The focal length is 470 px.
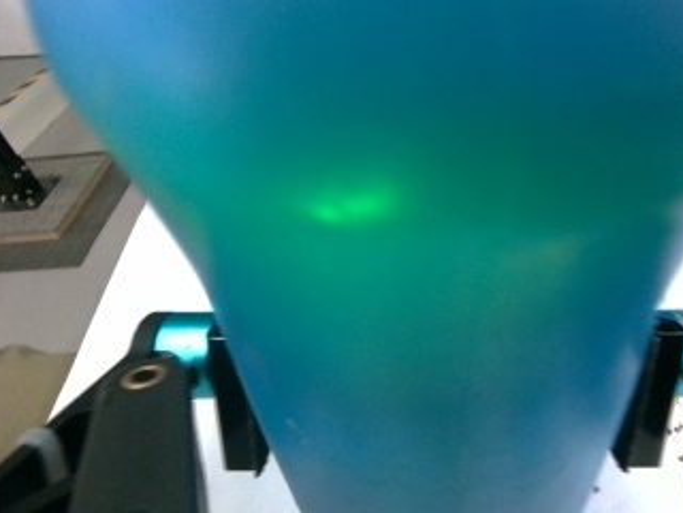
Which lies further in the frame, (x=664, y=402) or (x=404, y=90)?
(x=664, y=402)

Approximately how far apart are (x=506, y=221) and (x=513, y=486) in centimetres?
4.6

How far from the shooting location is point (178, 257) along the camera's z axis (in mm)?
256

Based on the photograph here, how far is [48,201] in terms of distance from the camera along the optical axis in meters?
1.312

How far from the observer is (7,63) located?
6.703ft

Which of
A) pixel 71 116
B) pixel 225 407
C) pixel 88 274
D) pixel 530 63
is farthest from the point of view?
pixel 71 116

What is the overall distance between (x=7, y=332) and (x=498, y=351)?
4.021 ft

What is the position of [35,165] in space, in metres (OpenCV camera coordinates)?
(-0.922, -0.275, 1.466)

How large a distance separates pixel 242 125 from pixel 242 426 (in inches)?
2.39

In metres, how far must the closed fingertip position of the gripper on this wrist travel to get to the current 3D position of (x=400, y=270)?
0.068

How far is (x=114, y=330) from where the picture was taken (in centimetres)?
22.3

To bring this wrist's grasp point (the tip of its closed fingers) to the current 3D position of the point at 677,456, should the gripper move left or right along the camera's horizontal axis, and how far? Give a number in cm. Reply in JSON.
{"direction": "right", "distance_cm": 9.6}

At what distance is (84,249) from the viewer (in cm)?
121.1

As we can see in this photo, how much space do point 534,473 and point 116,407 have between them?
0.059m

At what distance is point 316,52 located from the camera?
0.036 meters

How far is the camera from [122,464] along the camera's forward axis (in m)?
0.052

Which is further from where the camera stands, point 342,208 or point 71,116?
point 71,116

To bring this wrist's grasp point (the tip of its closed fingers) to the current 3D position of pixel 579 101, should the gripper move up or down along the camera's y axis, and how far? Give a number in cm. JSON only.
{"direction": "up", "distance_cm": 1.9}

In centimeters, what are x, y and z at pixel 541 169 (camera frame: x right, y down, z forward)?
(1.7, -0.7, 3.8)

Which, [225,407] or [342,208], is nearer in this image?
[342,208]

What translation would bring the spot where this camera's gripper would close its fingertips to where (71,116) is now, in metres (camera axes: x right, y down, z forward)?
(-0.973, -0.504, 1.602)

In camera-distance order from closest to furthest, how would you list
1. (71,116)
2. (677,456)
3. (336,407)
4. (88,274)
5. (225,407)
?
1. (336,407)
2. (225,407)
3. (677,456)
4. (88,274)
5. (71,116)

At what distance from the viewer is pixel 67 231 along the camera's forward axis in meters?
1.265

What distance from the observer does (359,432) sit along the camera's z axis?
61mm

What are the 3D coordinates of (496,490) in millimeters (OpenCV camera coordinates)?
(23, 34, 67)
